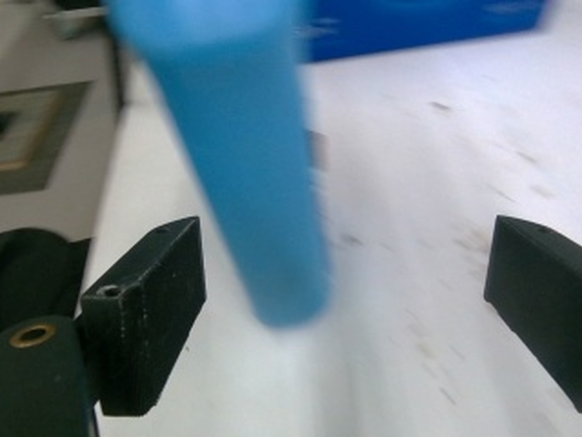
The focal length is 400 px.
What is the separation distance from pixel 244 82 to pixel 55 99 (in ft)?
5.86

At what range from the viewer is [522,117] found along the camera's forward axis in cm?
28.6

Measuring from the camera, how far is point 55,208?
119.9cm

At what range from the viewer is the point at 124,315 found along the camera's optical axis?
0.218 ft

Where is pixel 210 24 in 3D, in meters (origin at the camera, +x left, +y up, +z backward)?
(0.018, 0.044, -0.089)

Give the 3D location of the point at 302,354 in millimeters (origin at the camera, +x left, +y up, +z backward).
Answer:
(-6, -68, -198)

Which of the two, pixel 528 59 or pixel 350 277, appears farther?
pixel 528 59

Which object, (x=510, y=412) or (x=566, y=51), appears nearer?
(x=510, y=412)

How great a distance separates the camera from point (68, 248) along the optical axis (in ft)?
1.36

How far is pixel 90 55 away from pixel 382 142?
74.19 inches

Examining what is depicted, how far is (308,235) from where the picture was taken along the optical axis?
0.15 meters

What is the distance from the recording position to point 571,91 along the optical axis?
0.30 metres

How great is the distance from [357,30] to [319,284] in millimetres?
249

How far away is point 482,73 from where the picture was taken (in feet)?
1.06

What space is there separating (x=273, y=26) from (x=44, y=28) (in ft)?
8.00

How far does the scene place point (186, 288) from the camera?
90 millimetres

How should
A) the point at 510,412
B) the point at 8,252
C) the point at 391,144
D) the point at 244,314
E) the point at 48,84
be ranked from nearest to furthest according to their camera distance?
the point at 510,412
the point at 244,314
the point at 391,144
the point at 8,252
the point at 48,84

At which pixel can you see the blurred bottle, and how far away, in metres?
(242, 164), 0.117 metres
